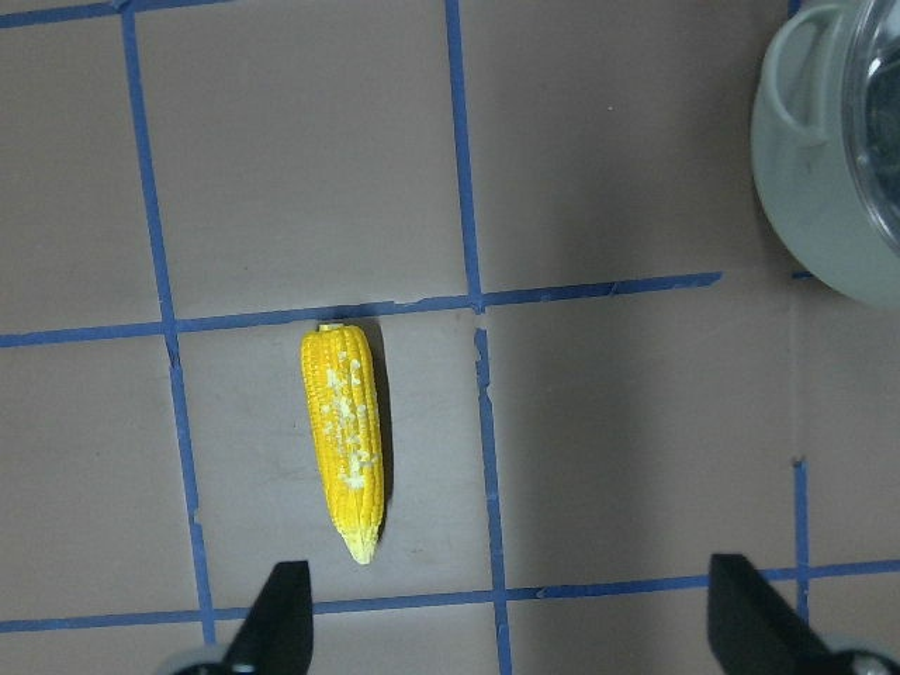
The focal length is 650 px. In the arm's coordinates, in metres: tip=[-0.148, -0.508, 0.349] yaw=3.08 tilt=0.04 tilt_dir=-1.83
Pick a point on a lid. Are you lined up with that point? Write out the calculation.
Lid: pixel (873, 62)
Where the gripper would land: (470, 383)
Error right in the picture ~ 0.221 m
Error up in the picture ~ 0.192 m
Picture right, in the arm's axes = (cos(yaw), sin(yaw)) = (cos(3.08), sin(3.08)) = (-0.998, 0.062)
Picture up, in the arm's axes = (-sin(yaw), cos(yaw)) = (-0.062, -0.998)
Move = error right * picture right + error up * picture up = 0.221 * (-0.998, 0.062) + 0.192 * (-0.062, -0.998) = (-0.232, -0.178) m
Target = tip + move = (-0.148, -0.508) + (-0.232, -0.178) = (-0.380, -0.686) m
Length of the move = sqrt((-0.232)**2 + (-0.178)**2) = 0.292 m
Lined up (within 0.02 m)? 0.292 >= 0.02, so no
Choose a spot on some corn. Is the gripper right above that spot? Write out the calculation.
Corn: pixel (335, 357)
Where the gripper would land: (470, 383)
Error right in the picture ~ -0.095 m
Error up in the picture ~ 0.026 m
Picture right, in the arm's axes = (cos(yaw), sin(yaw)) = (cos(3.08), sin(3.08)) = (-0.998, 0.062)
Picture up, in the arm's axes = (-sin(yaw), cos(yaw)) = (-0.062, -0.998)
Move = error right * picture right + error up * picture up = -0.095 * (-0.998, 0.062) + 0.026 * (-0.062, -0.998) = (0.093, -0.032) m
Target = tip + move = (-0.148, -0.508) + (0.093, -0.032) = (-0.055, -0.540) m
Length of the move = sqrt(0.093**2 + (-0.032)**2) = 0.098 m
Lined up (within 0.02 m)? 0.098 >= 0.02, so no
